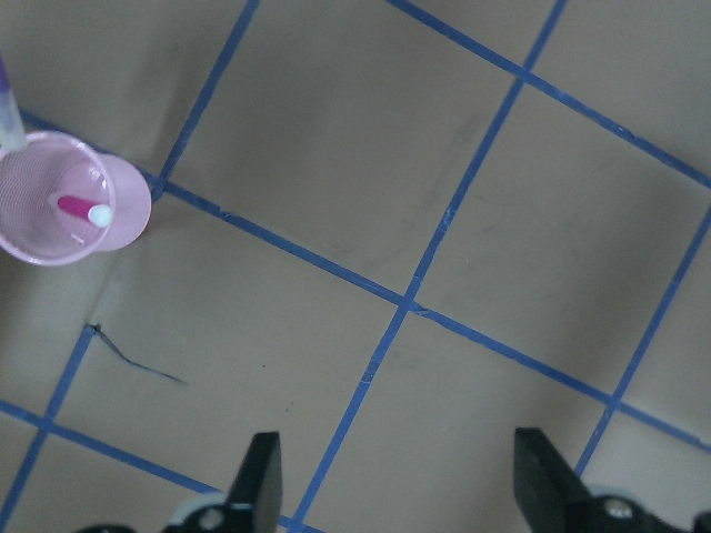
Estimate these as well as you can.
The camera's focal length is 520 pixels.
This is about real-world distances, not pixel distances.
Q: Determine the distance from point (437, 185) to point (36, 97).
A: Measured point to point, point (437, 185) and point (36, 97) are 34.7 centimeters apart.
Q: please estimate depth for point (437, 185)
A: Seen from the camera, point (437, 185) lies at a depth of 46.6 centimeters.
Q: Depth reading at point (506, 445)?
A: Point (506, 445) appears at a camera distance of 50.0 centimeters.
